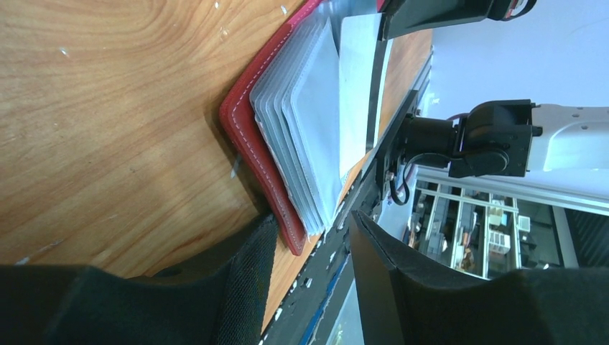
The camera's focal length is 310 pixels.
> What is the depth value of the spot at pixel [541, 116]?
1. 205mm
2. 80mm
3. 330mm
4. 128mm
3
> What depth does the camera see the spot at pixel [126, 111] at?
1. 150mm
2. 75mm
2
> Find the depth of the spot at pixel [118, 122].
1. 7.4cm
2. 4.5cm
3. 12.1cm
1
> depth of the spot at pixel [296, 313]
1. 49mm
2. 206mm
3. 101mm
2
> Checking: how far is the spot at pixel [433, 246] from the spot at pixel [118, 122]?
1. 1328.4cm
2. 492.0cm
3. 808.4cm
2
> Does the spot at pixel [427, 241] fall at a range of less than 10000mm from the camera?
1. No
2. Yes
2
